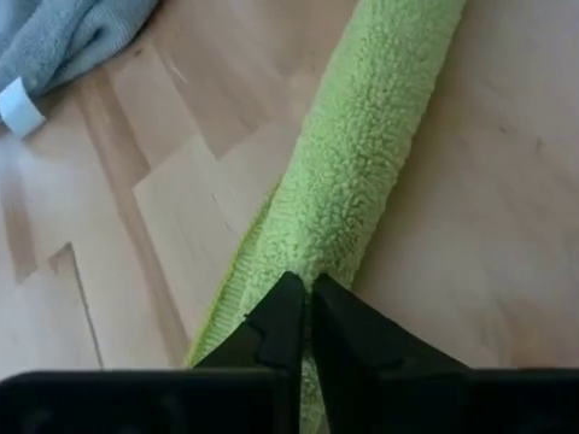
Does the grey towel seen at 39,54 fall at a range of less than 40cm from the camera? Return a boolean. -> True
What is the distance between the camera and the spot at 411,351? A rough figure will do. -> 6cm
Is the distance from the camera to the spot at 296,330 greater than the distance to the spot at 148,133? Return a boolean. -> False
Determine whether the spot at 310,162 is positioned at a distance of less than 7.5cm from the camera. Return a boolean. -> False
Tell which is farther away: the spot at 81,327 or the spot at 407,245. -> The spot at 81,327
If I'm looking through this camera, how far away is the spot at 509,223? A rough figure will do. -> 12cm
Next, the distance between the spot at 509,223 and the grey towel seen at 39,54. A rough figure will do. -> 24cm
